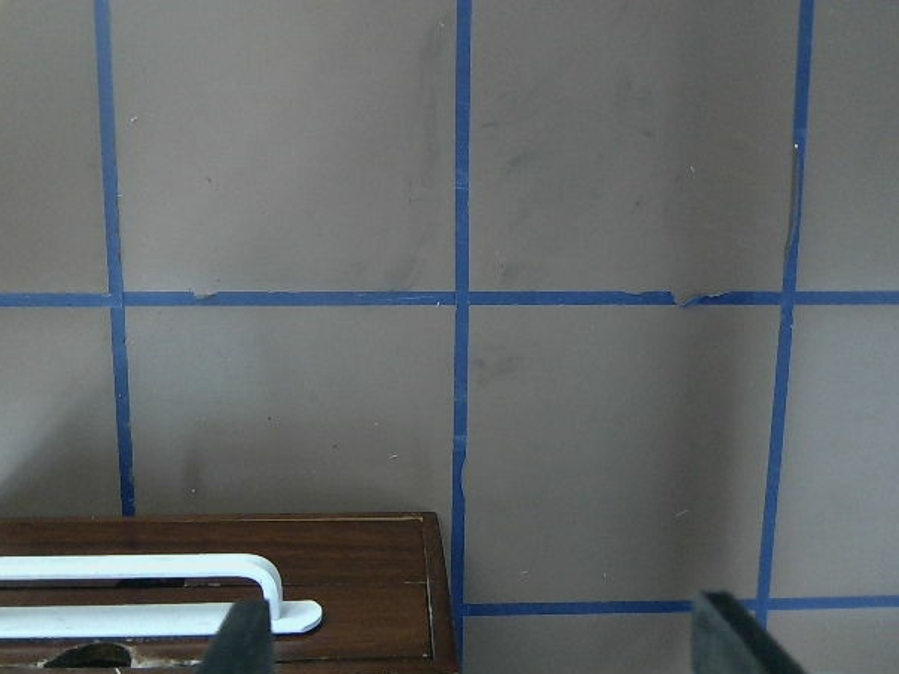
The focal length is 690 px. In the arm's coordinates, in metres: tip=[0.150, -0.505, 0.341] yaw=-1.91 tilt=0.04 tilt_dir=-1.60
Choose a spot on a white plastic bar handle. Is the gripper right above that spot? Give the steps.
White plastic bar handle: pixel (173, 618)
Where the gripper would land: (429, 396)
Error right in the picture ≈ -0.138 m
Error up in the picture ≈ -0.088 m
Picture right, in the arm's axes = (cos(yaw), sin(yaw)) = (cos(-1.91), sin(-1.91)) = (-0.333, -0.943)
Picture up, in the arm's axes = (-sin(yaw), cos(yaw)) = (0.943, -0.333)
Move = error right * picture right + error up * picture up = -0.138 * (-0.333, -0.943) + (-0.088) * (0.943, -0.333) = (-0.037, 0.159) m
Target = tip + move = (0.150, -0.505) + (-0.037, 0.159) = (0.113, -0.346) m
Distance to move = sqrt((-0.037)^2 + 0.159^2) = 0.163 m
Lined up (within 0.02 m)? 0.163 >= 0.02, so no
